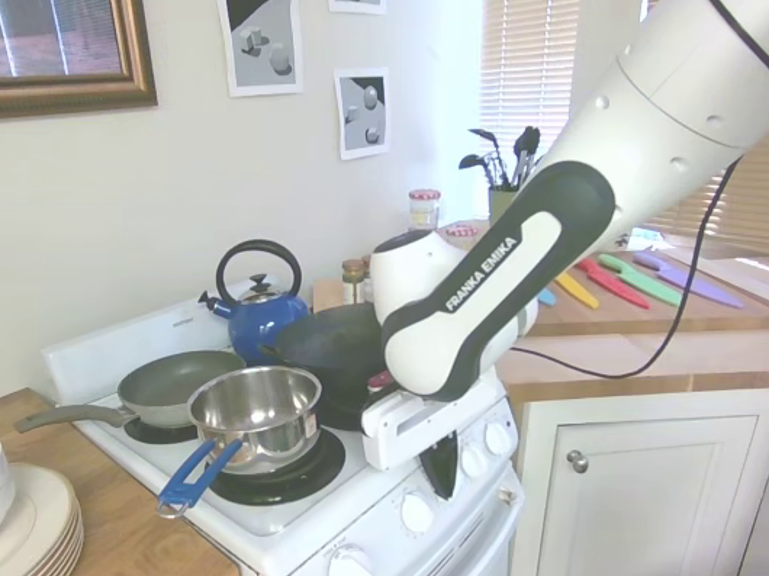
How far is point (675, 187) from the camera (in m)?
0.388
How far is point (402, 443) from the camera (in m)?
0.664
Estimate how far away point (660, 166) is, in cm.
37.7
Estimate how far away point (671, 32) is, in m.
0.348
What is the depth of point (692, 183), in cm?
39.0
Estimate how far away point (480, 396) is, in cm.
72.0
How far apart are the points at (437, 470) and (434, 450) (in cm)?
3.5
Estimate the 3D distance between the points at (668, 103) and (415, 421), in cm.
41.5
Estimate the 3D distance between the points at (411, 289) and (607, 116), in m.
0.259
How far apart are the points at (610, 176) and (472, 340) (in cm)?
15.9
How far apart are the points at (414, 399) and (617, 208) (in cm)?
33.0
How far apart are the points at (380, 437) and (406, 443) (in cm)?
4.2
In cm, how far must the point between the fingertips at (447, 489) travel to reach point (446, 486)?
2.3
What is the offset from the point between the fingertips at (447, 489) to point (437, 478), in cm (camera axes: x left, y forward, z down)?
1.6, -1.4, -1.9
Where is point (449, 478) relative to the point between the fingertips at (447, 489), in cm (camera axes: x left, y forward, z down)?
0.3, -2.0, -2.1
